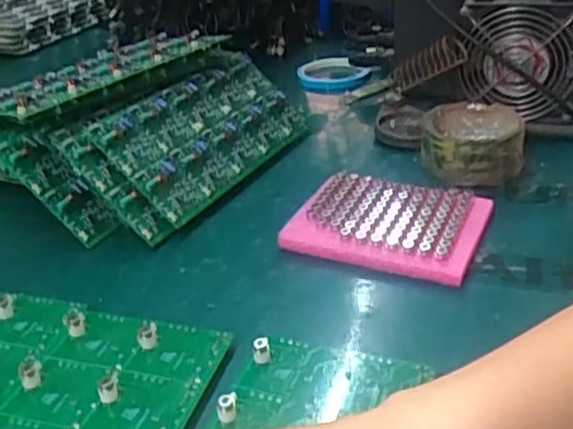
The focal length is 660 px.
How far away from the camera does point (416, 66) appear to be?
0.65 metres

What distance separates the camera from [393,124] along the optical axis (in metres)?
0.66

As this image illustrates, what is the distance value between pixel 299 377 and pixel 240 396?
0.04 m

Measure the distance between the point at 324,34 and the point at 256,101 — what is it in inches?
11.33

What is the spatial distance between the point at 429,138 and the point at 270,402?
11.61 inches

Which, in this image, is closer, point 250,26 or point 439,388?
point 439,388

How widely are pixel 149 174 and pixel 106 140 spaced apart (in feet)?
0.14

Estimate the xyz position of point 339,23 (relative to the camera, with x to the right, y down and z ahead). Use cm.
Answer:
(7.0, -25.6, 87.6)

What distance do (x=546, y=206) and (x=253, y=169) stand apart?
0.829 ft

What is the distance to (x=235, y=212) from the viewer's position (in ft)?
1.81

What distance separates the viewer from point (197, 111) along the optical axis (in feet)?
1.93

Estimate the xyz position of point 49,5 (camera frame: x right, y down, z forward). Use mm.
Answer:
(-338, -298, 951)

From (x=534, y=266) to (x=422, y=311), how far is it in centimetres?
9.4

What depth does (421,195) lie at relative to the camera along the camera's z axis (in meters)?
0.53

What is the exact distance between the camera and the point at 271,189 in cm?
57.8

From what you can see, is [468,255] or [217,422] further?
[468,255]

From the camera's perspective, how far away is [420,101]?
688 millimetres

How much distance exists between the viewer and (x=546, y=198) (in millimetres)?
540

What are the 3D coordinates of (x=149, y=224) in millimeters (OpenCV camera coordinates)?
(-106, 8, 515)

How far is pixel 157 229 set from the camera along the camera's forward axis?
0.52 meters

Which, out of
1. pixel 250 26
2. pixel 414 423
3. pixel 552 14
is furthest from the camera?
pixel 250 26

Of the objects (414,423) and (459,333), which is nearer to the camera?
(414,423)

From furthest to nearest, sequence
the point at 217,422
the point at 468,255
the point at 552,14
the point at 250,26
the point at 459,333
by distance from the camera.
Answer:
the point at 250,26 > the point at 552,14 > the point at 468,255 > the point at 459,333 > the point at 217,422
